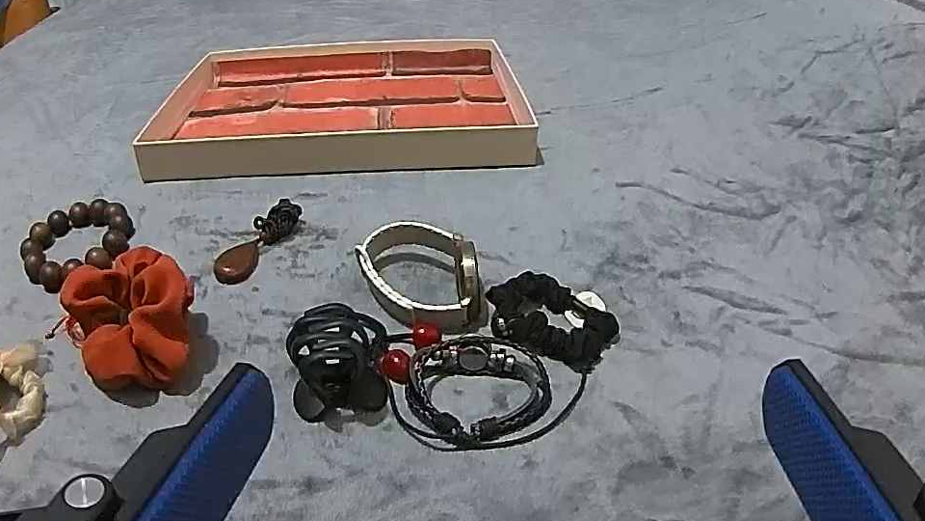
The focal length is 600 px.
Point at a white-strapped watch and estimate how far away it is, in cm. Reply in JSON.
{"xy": [466, 311], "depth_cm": 32.6}
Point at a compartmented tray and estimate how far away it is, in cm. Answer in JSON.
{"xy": [403, 101], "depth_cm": 57.5}
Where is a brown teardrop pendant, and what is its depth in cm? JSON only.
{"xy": [236, 262], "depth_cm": 34.1}
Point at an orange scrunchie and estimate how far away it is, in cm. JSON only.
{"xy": [129, 328], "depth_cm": 25.0}
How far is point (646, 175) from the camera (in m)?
0.470
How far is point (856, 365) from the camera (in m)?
0.304
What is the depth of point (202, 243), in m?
0.364
